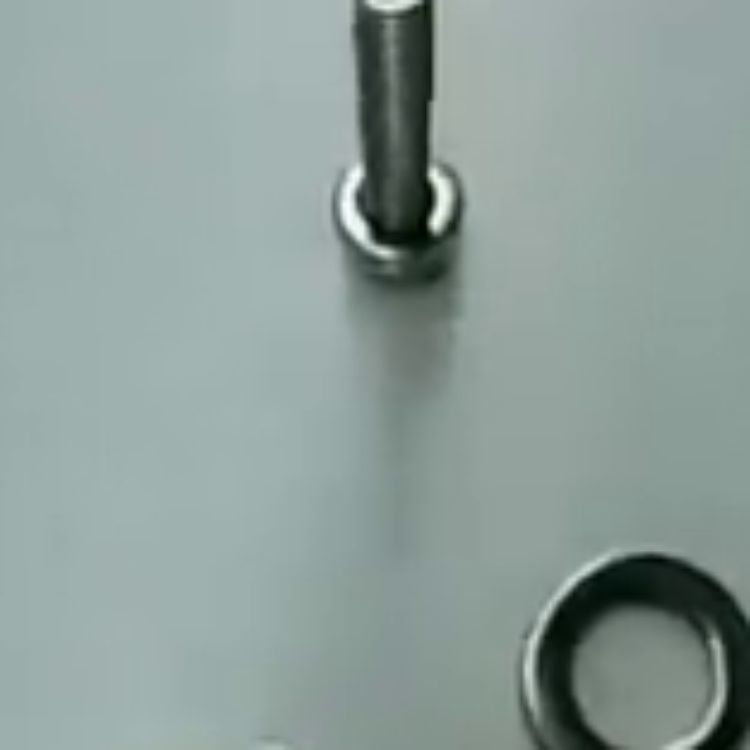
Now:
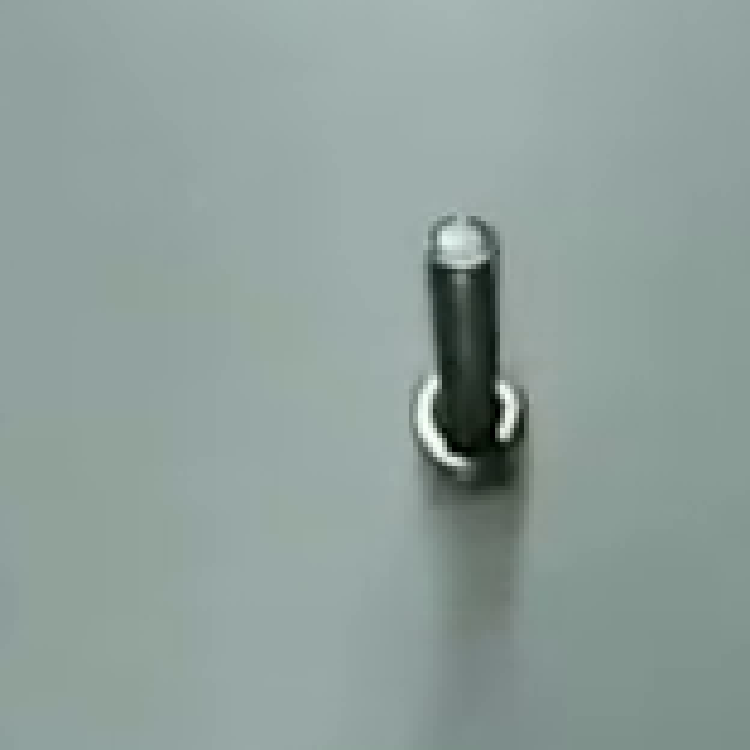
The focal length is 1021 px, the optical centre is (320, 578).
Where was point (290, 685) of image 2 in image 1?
[201, 498]
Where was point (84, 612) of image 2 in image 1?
out of view
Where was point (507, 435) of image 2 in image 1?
[439, 227]
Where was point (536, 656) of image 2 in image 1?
[469, 466]
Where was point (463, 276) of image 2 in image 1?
[393, 23]
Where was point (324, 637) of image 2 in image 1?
[238, 446]
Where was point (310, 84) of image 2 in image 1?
out of view
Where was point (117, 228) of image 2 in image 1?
[27, 33]
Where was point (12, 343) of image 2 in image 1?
out of view
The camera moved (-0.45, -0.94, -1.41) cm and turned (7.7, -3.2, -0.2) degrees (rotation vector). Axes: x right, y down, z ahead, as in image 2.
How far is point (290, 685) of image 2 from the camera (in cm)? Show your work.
Same point in image 1: (201, 498)
Lens distortion: small
With the camera's turn undone = (201, 498) rotated by (-7.7, 3.2, 0.2) degrees = (259, 635)
Shift in y = 635 - 685 = -50 px
Pixels from centre = 635 - 578 = 57 px
Depth = (focal length * move down - pixels from centre * move ahead) / shift = (1021 * (-0.94) - 57 * (-1.41)) / (-50) = (-959.74 - (-80.37)) / (-50) = -879.37 / (-50) = 17.6 cm
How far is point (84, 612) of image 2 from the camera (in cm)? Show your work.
Same point in image 1: out of view, so can't triangulate
Depth by eye: about 18.4 cm
